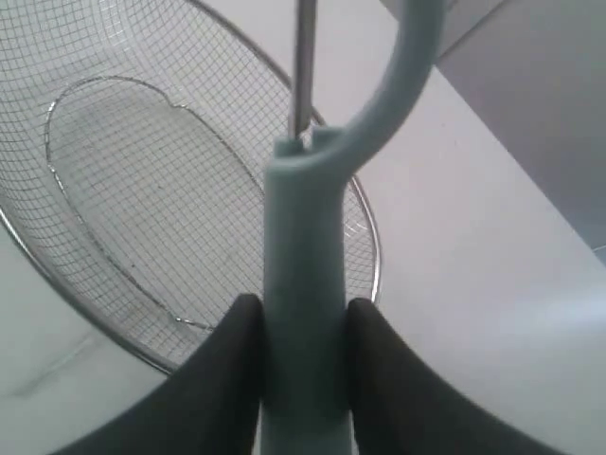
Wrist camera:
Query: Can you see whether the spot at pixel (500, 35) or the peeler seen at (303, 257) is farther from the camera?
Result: the spot at pixel (500, 35)
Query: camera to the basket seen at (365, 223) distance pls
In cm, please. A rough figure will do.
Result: about 35 cm
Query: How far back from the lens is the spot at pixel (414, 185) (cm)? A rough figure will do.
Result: about 49 cm
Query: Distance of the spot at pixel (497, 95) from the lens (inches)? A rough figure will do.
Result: about 40 in
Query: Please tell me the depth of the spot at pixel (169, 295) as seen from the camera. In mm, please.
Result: about 316 mm
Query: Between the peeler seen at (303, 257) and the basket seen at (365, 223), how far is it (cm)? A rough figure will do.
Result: about 25 cm
